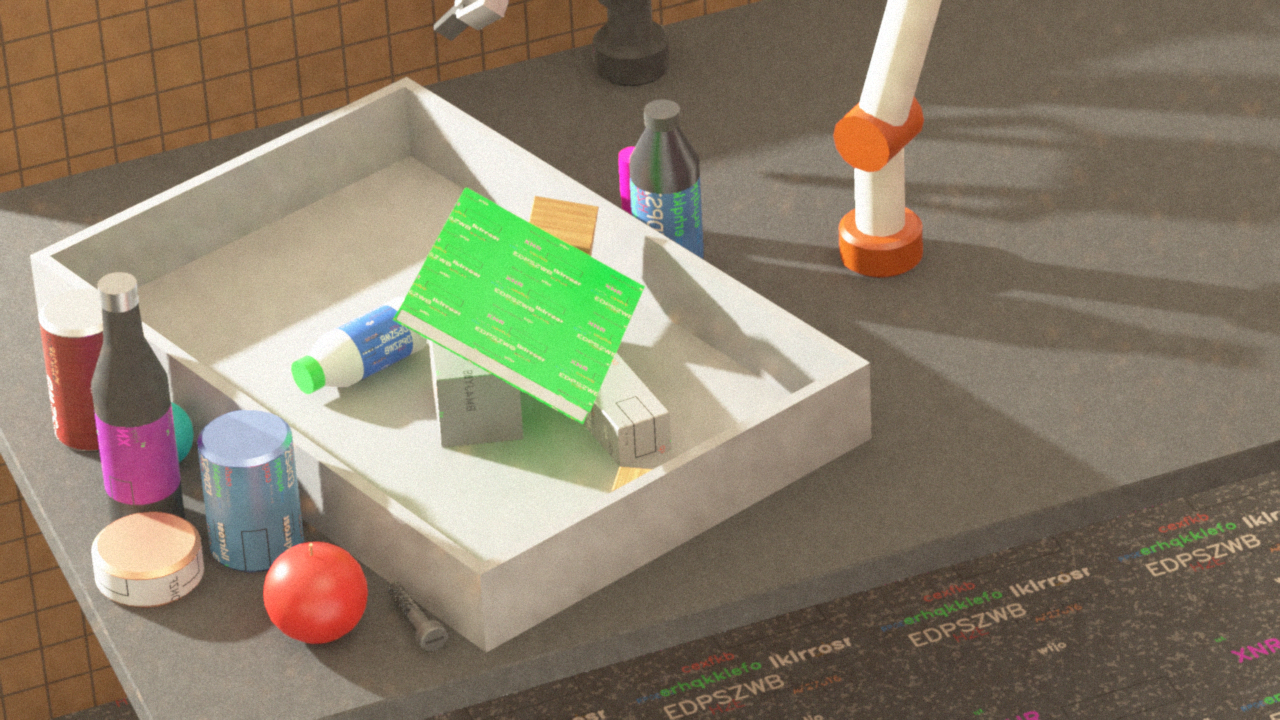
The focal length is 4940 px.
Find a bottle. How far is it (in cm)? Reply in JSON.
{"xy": [133, 410], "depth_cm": 384.4}
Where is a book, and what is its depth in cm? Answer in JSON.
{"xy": [521, 305], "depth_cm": 394.1}
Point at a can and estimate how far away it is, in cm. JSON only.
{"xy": [250, 489], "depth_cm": 383.3}
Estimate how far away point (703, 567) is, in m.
3.86
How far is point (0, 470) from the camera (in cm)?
459.2
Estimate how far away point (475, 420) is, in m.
3.99
